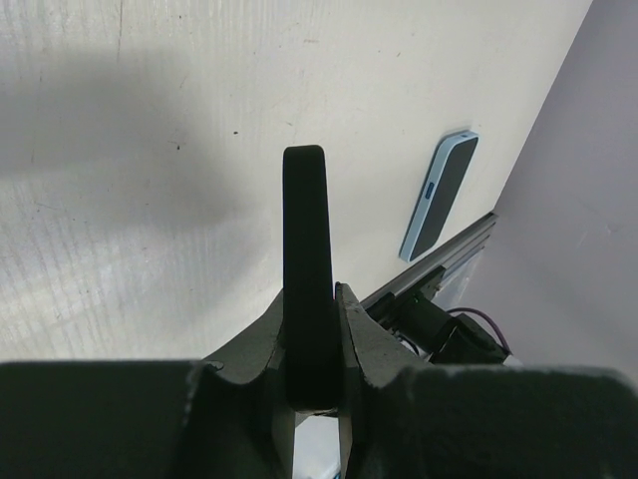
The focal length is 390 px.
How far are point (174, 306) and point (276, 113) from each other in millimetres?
126

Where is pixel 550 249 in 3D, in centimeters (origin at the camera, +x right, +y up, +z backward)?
(40.6, -0.8, -68.7)

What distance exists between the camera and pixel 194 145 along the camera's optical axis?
0.18 metres

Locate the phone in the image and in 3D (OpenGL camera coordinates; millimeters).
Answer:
[440,195], at (125, 53, -411)

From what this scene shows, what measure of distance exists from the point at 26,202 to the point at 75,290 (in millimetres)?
50

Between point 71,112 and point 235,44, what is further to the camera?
point 235,44

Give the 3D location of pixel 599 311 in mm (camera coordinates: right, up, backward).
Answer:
(479, -114, -666)

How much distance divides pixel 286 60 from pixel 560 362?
0.80 meters

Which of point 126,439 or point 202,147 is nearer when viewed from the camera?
point 126,439

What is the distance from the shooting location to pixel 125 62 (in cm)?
14.3

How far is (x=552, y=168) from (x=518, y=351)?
389mm

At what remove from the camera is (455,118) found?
370 mm

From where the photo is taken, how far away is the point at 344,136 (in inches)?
10.31

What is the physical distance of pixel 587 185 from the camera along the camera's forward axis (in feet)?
2.01

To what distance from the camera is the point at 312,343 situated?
92mm

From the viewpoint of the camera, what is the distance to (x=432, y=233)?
45.8cm

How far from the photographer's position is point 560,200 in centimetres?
64.7

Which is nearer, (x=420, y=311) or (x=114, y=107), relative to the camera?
(x=114, y=107)
